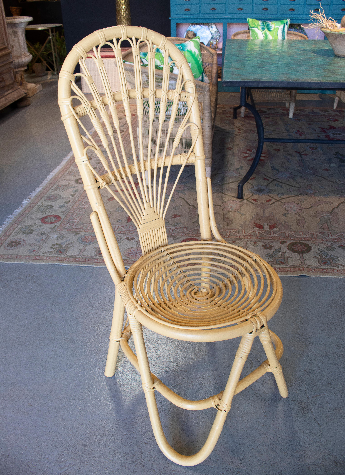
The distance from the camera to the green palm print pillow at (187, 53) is 3633 mm.
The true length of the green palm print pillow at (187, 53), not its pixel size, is 506 mm.
